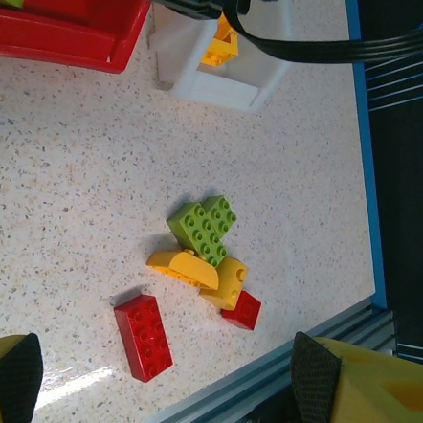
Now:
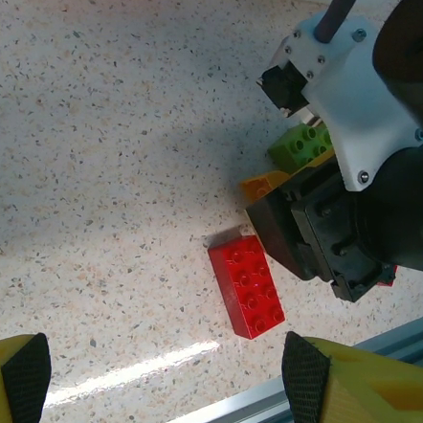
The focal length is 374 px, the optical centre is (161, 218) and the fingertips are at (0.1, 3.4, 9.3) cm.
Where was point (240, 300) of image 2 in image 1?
[138, 350]
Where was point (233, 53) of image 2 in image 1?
[144, 140]
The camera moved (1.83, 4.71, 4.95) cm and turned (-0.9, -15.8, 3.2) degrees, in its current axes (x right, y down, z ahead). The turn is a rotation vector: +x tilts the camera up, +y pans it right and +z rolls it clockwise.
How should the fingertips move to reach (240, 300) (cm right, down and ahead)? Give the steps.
Match in image 1: (138, 350)
Lens distortion: small
With the camera's turn undone = (138, 350) rotated by (0.9, 15.8, -3.2) degrees = (250, 345)
Shift in y = 345 − 300 = 45 px
Pixels from centre = 345 − 218 = 127 px
Depth = (focal length × move down − pixels from centre × move ahead) / shift = (374 × 4.71 − 127 × 4.95) / 45 = (1761.54 − 628.65) / 45 = 1132.89 / 45 = 25.2 cm
Right of the camera = (x − centre x) × depth / focal length = (240 − 161) × 25.2 / 374 = 5.3 cm
Down from the camera = (y − centre y) × depth / focal length = (300 − 218) × 25.2 / 374 = 5.5 cm
From the fingertips = (right, down, depth) − fingertips = (5.3, 5.5, 25.2) − (0.1, 3.4, 9.3) = (5.2, 2.1, 15.9) cm
Would the fingertips close on that exact spot? no
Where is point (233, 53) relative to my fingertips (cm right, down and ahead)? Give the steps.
Match in image 1: (144, 140)
Lens distortion: small
With the camera's turn undone = (144, 140) rotated by (0.9, 15.8, -3.2) degrees = (244, 130)
Shift in y = 130 − 53 = 77 px
Pixels from centre = 130 − 218 = -88 px
Depth = (focal length × move down − pixels from centre × move ahead) / shift = (374 × 4.71 − (-88) × 4.95) / 77 = (1761.54 − (-435.6)) / 77 = 2197.14 / 77 = 28.5 cm
Right of the camera ≈ 5.6 cm
Down from the camera ≈ -12.8 cm
From the fingertips = (right, down, depth) − fingertips = (5.6, -12.8, 28.5) − (0.1, 3.4, 9.3) = (5.5, -16.2, 19.2) cm
Would the fingertips close on that exact spot? no
